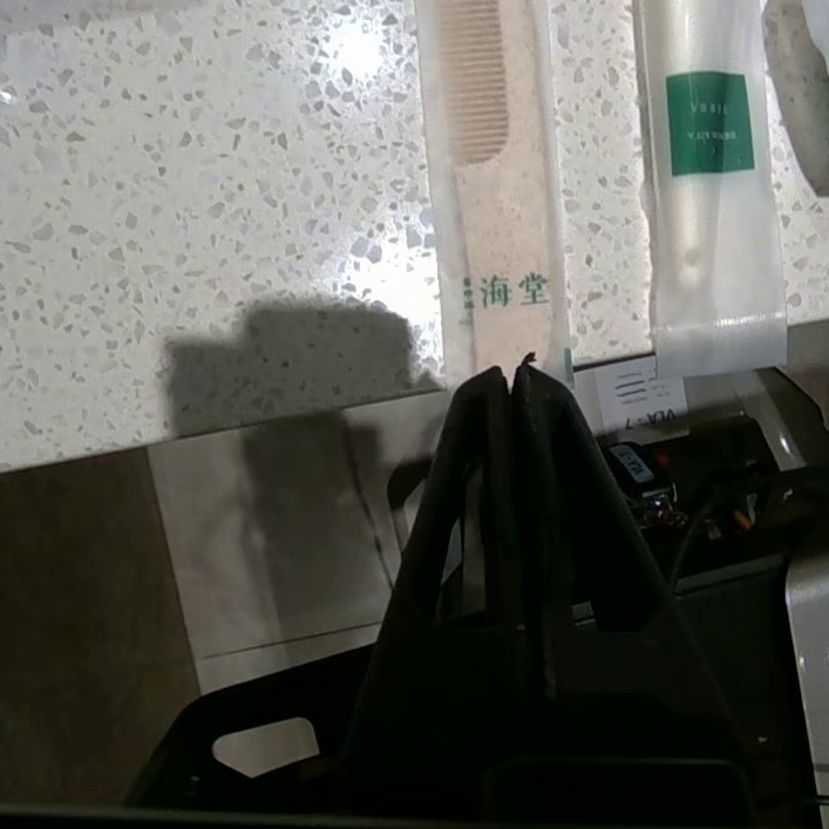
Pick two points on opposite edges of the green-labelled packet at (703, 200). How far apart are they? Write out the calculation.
Physical size ≈ 3.8 cm
Edge pixels: (651, 203), (774, 197)
Size in pixels = sqrt((774 - 651)^2 + (203 - 197)^2) = 123 px
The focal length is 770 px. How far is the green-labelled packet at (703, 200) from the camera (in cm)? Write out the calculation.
Depth = focal length * physical size / size in pixels = 770 * 3.8 / 123 = 23.8 cm
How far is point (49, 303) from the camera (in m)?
0.215
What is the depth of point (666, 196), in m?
0.223
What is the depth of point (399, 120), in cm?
22.0
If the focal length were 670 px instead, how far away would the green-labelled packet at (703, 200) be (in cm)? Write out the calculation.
Depth = focal length * physical size / size in pixels = 670 * 3.8 / 123 = 20.7 cm
